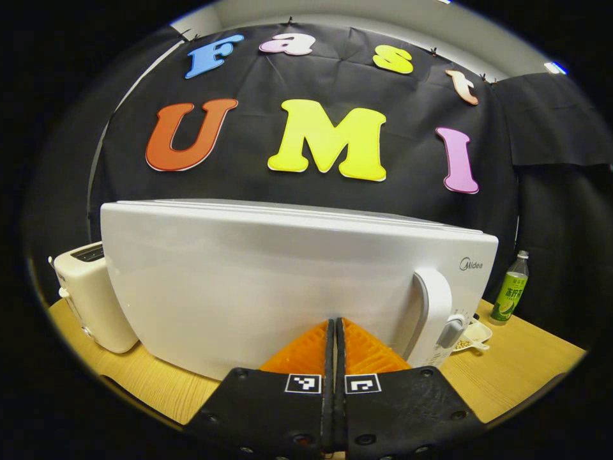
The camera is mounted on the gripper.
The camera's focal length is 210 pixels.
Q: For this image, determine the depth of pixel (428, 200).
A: 52.9 centimeters.
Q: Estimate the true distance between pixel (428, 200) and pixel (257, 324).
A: 59.4 centimeters.
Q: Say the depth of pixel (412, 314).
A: 12.3 centimeters.
